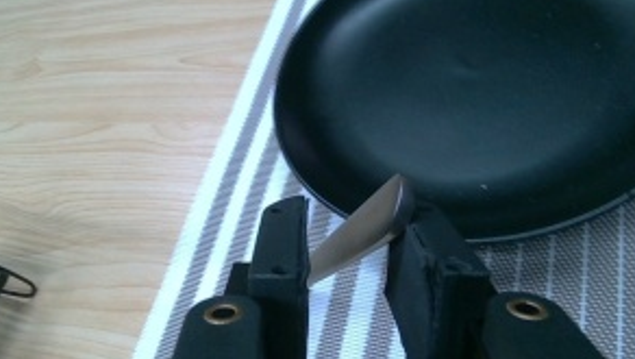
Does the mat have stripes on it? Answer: Yes, it does.
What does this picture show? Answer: A dark gripper is around a brownish-grey object next to a round black dish on a striped mat, which lies on a light wood-patterned surface.
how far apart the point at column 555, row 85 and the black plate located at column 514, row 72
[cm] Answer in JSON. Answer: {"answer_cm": 2.2}
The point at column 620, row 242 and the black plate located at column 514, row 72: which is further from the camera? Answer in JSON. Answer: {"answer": "black plate located at column 514, row 72"}
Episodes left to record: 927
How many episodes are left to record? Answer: 927 episodes
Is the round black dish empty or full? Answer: The dish looks empty.
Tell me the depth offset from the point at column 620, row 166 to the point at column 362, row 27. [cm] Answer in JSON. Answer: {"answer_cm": 10.3}
